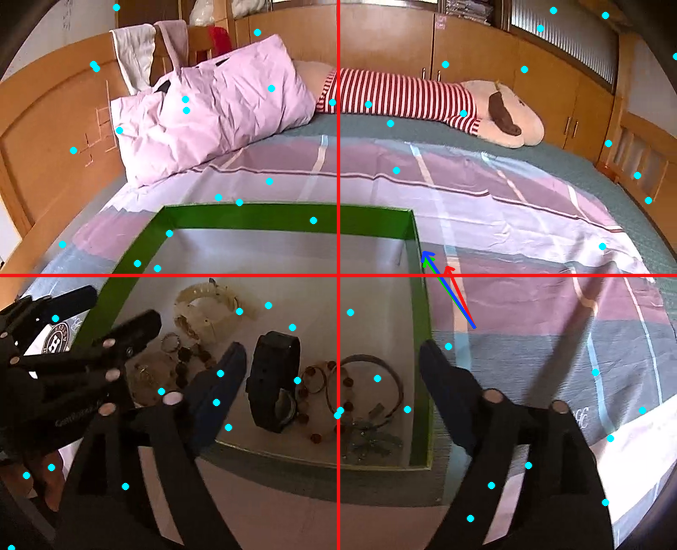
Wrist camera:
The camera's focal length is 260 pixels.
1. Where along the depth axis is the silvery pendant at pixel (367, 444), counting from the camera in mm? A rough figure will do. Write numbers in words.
one hundred fifty-two millimetres
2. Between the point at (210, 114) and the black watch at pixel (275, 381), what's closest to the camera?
the black watch at pixel (275, 381)
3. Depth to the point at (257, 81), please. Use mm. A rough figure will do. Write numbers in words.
five hundred seven millimetres
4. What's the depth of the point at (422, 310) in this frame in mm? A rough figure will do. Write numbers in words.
one hundred sixty-one millimetres
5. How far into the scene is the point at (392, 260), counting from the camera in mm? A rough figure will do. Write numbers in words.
two hundred sixty-six millimetres
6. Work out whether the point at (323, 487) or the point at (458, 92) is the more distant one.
the point at (458, 92)
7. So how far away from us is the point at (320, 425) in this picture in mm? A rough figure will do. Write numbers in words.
one hundred sixty-eight millimetres
